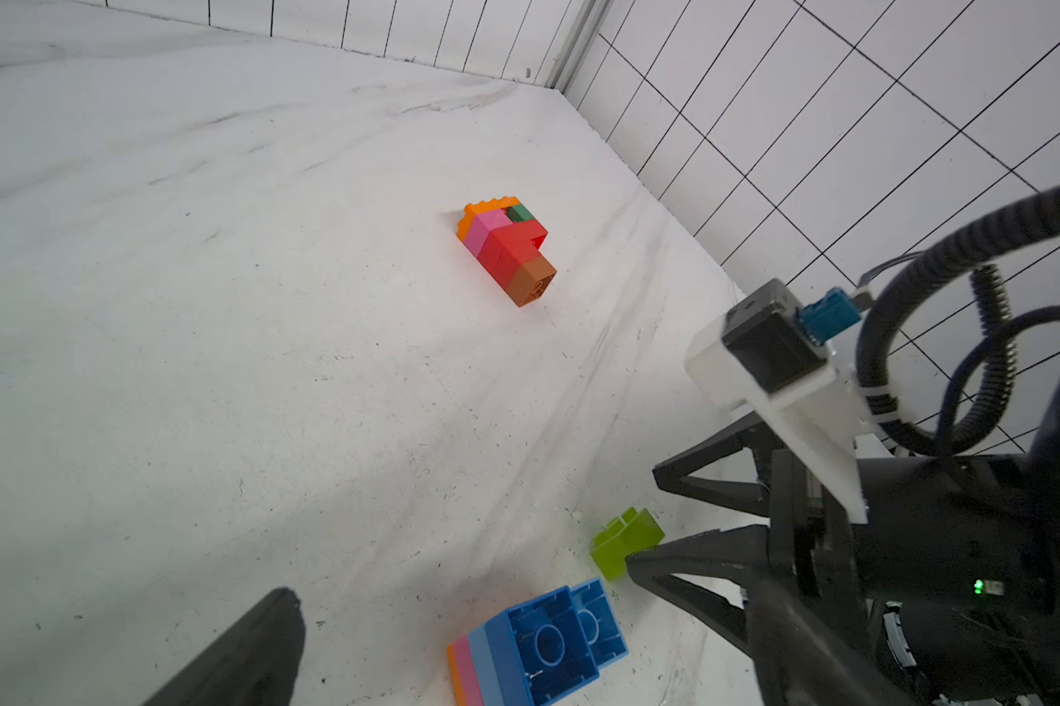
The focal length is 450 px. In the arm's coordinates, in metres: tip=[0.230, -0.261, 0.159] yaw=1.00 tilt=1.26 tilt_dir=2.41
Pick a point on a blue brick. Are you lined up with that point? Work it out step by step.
Blue brick: pixel (611, 641)
Where the gripper would land if it went straight down: (359, 701)
Gap right in the picture ≈ 0.096 m
Gap up in the picture ≈ 0.021 m
Picture right, in the arm's axes = (cos(yaw), sin(yaw)) = (cos(1.00), sin(1.00)) = (0.540, 0.841)
Picture up, in the arm's axes = (-sin(yaw), cos(yaw)) = (-0.841, 0.540)
Move = gap right · picture right + gap up · picture up = 0.096 · (0.540, 0.841) + 0.021 · (-0.841, 0.540) = (0.034, 0.092) m
Goal = tip + move = (0.230, -0.261) + (0.034, 0.092) = (0.264, -0.169) m
Distance to move = √(0.034² + 0.092²) = 0.098 m
Lined up (within 0.02 m)? 0.098 ≥ 0.02, so no
